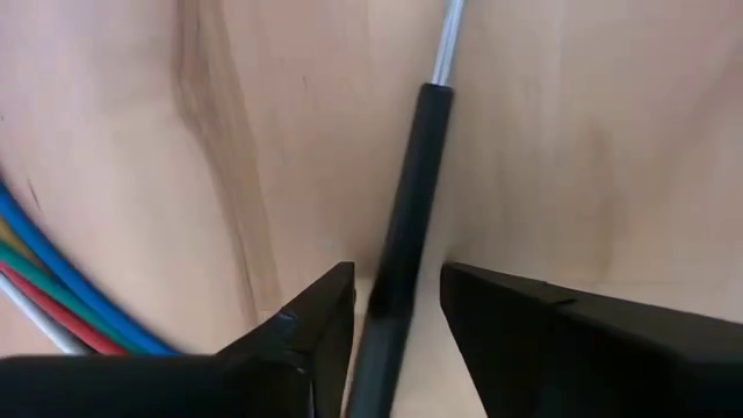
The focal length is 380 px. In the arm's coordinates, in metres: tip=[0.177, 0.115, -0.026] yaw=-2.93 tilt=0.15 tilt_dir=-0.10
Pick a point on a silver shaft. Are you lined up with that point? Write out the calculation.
Silver shaft: at (446, 53)
Spot straight below the gripper: (409, 278)
Gap right in the picture ≈ 0.007 m
Gap up in the picture ≈ 0.058 m
Picture right, in the arm's axes = (cos(yaw), sin(yaw)) = (cos(-2.93), sin(-2.93)) = (-0.978, -0.210)
Picture up, in the arm's axes = (-sin(yaw), cos(yaw)) = (0.210, -0.978)
Move = gap right × picture right + gap up × picture up = 0.007 × (-0.978, -0.210) + 0.058 × (0.210, -0.978) = (0.005, -0.058) m
Goal = tip + move = (0.177, 0.115) + (0.005, -0.058) = (0.182, 0.057) m
Distance to move = √(0.005² + (-0.058)²) = 0.058 m
Lined up (within 0.02 m)? 0.058 ≥ 0.02, so no
